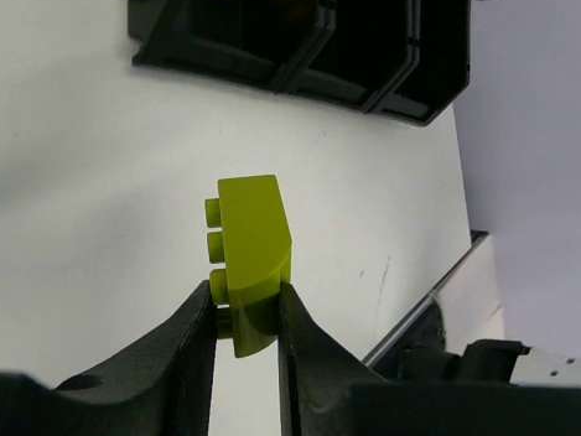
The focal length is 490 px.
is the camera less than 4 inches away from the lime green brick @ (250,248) No
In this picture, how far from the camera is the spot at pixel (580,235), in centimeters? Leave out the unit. 67.5
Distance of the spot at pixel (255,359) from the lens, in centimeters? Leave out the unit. 8.6
